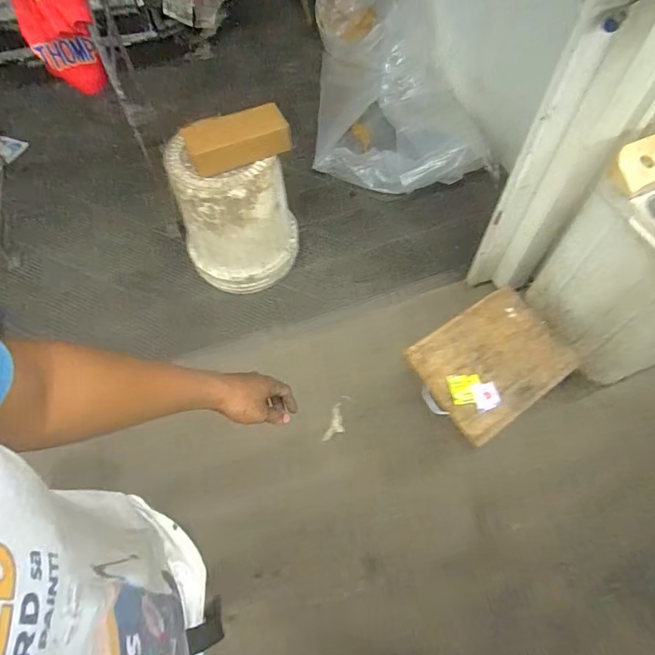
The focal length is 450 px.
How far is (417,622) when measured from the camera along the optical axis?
131.0cm

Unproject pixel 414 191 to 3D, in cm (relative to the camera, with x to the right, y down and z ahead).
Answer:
(37.8, -60.2, 186.4)

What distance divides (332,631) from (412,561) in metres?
0.260

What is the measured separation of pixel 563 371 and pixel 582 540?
535 millimetres

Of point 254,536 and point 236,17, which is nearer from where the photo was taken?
point 254,536

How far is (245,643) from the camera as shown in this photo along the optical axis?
1.276 metres

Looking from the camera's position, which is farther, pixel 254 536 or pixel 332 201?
pixel 332 201

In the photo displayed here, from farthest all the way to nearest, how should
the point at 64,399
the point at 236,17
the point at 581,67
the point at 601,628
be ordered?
the point at 236,17 > the point at 601,628 > the point at 581,67 > the point at 64,399

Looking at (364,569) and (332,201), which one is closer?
(364,569)

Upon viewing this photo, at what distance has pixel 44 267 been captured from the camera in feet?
5.903

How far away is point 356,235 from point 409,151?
435 mm

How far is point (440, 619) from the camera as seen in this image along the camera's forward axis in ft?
4.278

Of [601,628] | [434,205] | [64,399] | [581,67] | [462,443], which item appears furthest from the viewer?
[434,205]

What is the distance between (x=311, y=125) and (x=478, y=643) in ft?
6.325

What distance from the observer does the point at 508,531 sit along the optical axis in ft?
4.510

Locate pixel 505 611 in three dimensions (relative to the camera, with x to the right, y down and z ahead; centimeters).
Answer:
(45.8, 69.9, 128.1)

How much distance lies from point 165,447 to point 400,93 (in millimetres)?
1795

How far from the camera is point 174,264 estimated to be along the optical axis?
1.793m

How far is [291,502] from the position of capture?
4.623 feet

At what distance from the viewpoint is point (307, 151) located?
74.65 inches

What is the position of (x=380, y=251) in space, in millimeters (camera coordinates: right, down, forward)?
(216, -325, 1791)

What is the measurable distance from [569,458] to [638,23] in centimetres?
124.2

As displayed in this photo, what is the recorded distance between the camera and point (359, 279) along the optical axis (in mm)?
1725
